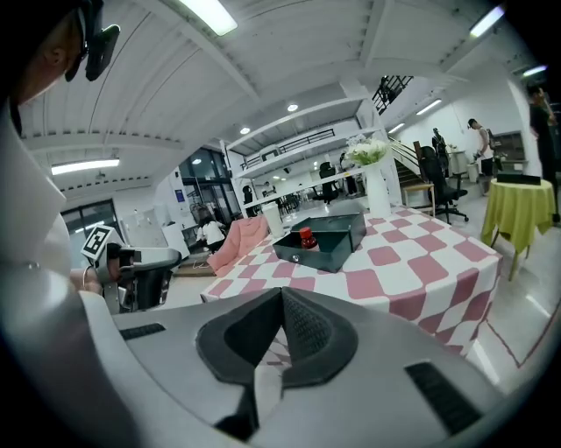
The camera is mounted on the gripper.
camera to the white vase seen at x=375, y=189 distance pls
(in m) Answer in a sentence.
The z-distance from the camera to the white vase seen at x=375, y=189 is 0.48 m.
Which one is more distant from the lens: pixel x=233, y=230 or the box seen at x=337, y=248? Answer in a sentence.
Of the two, pixel x=233, y=230 and the box seen at x=337, y=248, the farther is pixel x=233, y=230.
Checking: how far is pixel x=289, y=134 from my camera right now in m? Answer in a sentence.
Pixel x=289, y=134 appears at a camera distance of 1.78 m.
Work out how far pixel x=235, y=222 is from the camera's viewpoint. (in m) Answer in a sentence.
In this image, the depth of pixel x=235, y=222 is roughly 1.79 m.
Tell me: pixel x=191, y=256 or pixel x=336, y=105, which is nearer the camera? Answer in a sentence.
Between pixel x=191, y=256 and pixel x=336, y=105, the lens is nearest to pixel x=336, y=105.
